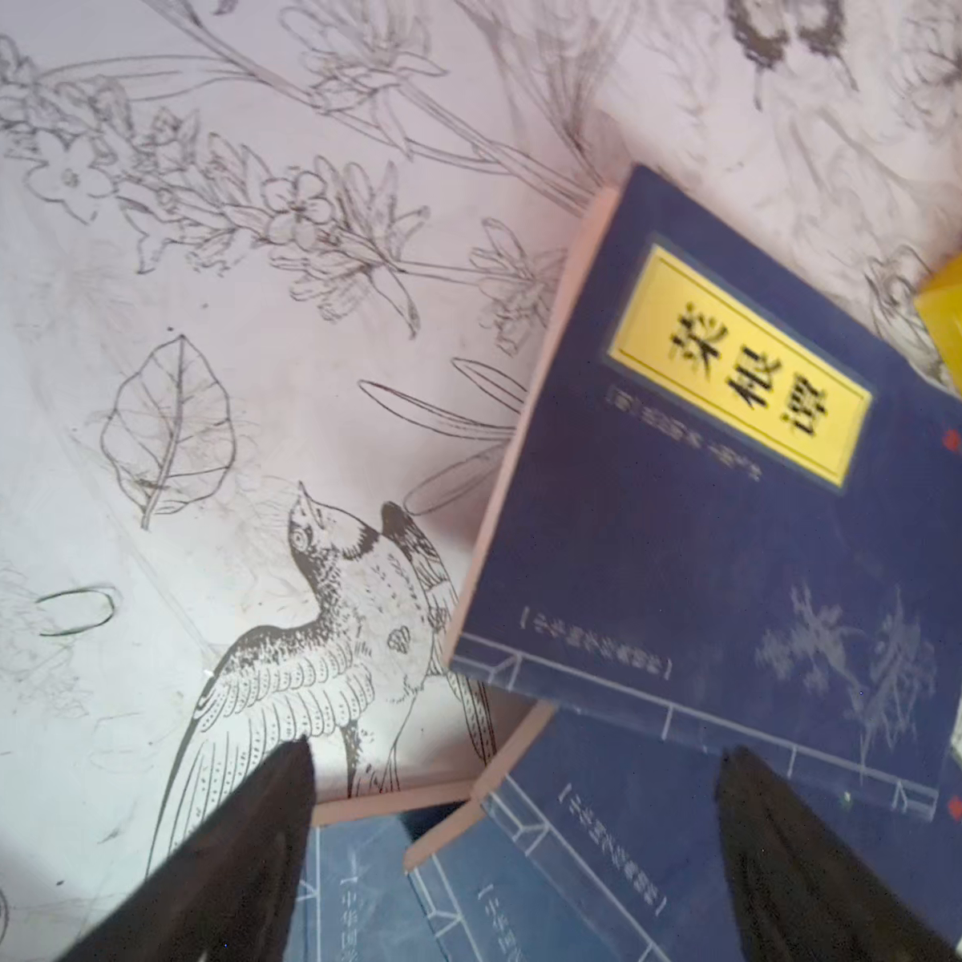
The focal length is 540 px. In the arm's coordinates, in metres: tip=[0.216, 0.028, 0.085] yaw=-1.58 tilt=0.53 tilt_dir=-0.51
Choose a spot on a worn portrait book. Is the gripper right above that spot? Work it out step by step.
Worn portrait book: pixel (737, 529)
Spot straight below the gripper: (437, 641)
Gap right in the image ≈ 0.086 m
Gap up in the image ≈ 0.033 m
Image right, in the arm's axes = (cos(yaw), sin(yaw)) = (cos(-1.58), sin(-1.58)) = (-0.009, -1.000)
Image up, in the arm's axes = (-sin(yaw), cos(yaw)) = (1.000, -0.009)
Move = gap right × image right + gap up × image up = 0.086 × (-0.009, -1.000) + 0.033 × (1.000, -0.009) = (0.032, -0.086) m
Goal = tip + move = (0.216, 0.028) + (0.032, -0.086) = (0.248, -0.058) m
Length of the move = √(0.032² + (-0.086)²) = 0.092 m
Lined up (within 0.02 m)? 0.092 ≥ 0.02, so no
